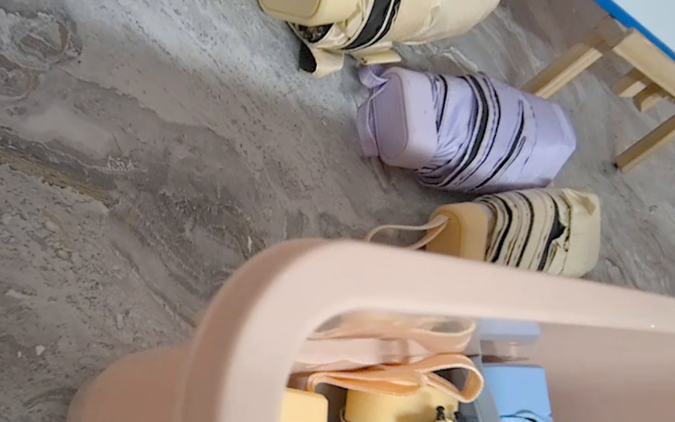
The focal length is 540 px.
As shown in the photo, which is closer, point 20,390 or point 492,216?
point 20,390

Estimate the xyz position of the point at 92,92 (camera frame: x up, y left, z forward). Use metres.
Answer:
(0.047, 0.103, 0.218)

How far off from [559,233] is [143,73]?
268 mm

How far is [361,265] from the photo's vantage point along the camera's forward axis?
98 millimetres

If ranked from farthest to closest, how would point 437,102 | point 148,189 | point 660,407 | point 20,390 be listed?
point 437,102
point 660,407
point 148,189
point 20,390

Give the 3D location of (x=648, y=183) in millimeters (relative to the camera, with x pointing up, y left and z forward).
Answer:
(19, -298, 624)

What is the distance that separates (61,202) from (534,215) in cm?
27.2

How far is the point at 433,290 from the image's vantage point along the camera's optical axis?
0.370ft

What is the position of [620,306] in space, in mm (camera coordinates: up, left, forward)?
(-28, -80, 179)

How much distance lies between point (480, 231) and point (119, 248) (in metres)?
0.204

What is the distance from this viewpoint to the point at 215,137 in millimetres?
258

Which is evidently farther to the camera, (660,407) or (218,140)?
(660,407)

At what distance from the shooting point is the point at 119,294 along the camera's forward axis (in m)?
0.207

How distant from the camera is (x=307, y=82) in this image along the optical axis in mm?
310

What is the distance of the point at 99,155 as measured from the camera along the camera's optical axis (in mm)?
214

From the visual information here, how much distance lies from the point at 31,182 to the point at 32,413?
82 millimetres

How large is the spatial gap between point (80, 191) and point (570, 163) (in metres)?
0.421

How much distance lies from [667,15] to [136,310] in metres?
0.377

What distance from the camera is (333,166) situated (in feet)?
1.020

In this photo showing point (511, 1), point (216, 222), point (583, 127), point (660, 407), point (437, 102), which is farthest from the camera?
point (583, 127)

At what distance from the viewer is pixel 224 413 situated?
0.072 metres

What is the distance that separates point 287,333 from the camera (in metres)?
0.083
